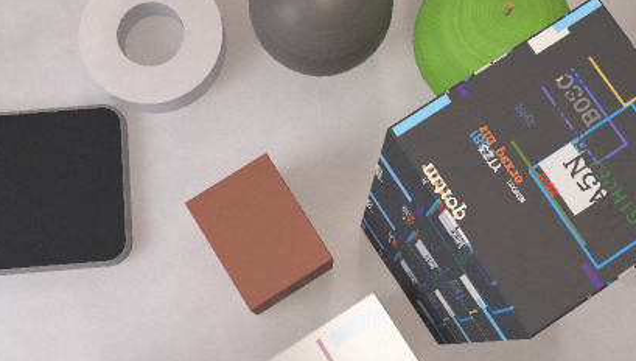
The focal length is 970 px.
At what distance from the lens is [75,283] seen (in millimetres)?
459

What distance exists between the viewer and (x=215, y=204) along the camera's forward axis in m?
0.417

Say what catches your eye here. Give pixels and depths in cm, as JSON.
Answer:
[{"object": "block", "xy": [260, 234], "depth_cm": 41.5}, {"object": "ball", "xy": [321, 3], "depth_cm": 41.4}]

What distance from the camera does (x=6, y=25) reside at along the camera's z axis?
48.1 centimetres

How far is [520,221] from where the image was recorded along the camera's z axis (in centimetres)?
25.3

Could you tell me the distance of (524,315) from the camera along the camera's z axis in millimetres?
249

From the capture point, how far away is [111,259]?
1.484ft

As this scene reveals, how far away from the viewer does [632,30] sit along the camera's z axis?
47.8cm
